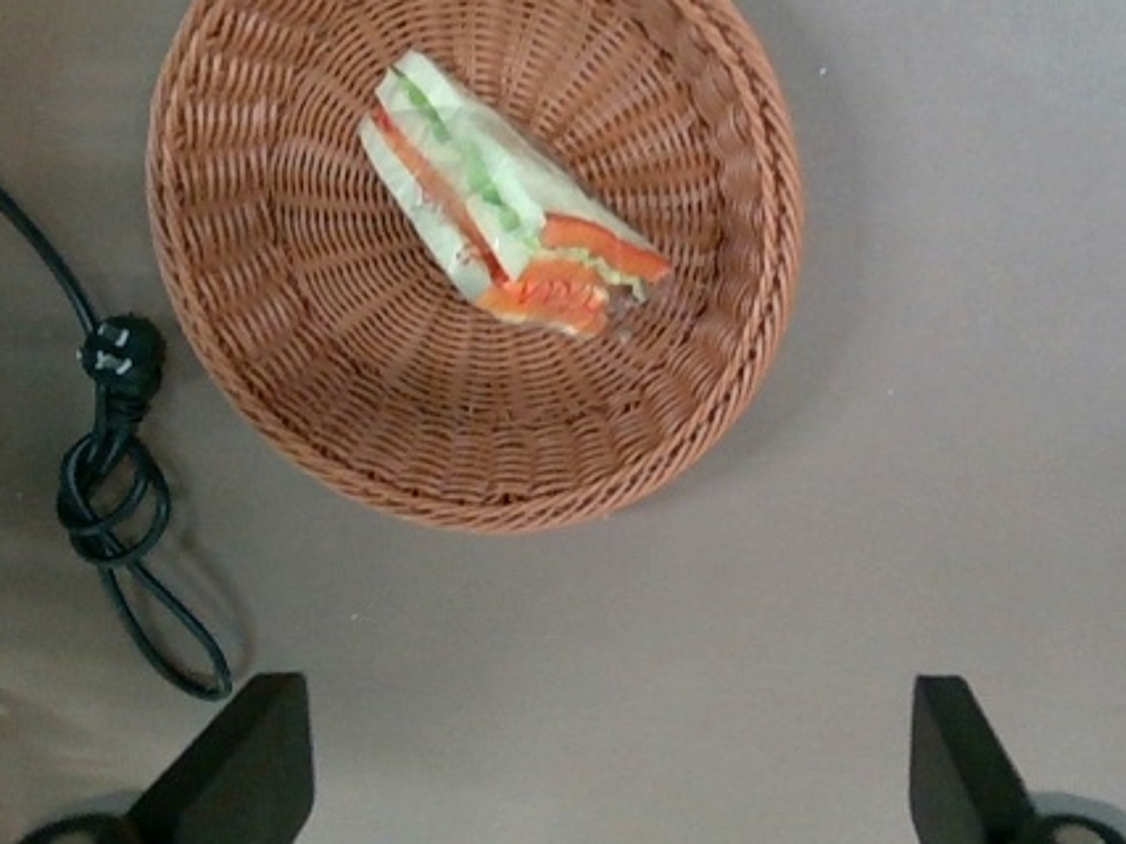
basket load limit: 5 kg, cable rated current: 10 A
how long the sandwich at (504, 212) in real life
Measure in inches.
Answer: Approximately 5.3 in.
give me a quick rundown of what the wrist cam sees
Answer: A round brown wicker basket sits on a plain grey surface with a sandwich-like item showing green and orange-red filling inside it. A black cable with a plug, looped into a knot, lies to the left. Two dark gripper fingers show at the bottom corners.
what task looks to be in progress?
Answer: Probably a pick-and-place job, either putting the food item in the basket or taking it out.
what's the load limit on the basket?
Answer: 5 kg
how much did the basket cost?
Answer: Can't tell from the photo.
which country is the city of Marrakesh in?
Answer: Marrakesh is in Morocco.
